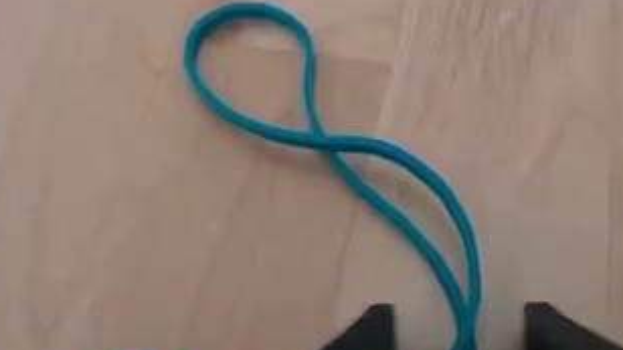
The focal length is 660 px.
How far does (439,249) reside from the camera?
0.107 meters

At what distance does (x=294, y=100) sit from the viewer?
0.417 ft

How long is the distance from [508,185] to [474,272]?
0.059 ft

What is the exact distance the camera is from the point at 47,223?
0.119 m

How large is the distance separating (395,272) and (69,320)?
0.053 m

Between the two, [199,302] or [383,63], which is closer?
[199,302]

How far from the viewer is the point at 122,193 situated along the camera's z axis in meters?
0.121

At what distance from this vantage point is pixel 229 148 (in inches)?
4.84

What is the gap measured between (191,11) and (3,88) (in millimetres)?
39

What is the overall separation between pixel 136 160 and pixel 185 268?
0.079 feet

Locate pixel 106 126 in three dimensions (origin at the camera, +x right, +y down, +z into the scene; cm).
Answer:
(-3.8, -0.9, 12.9)

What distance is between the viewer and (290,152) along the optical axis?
0.121 metres

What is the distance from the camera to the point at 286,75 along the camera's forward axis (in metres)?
0.130

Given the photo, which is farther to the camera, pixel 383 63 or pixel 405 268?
pixel 383 63

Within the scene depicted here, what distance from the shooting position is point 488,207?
110 mm

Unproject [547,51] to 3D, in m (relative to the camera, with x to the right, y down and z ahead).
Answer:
(0.046, -0.024, 0.126)
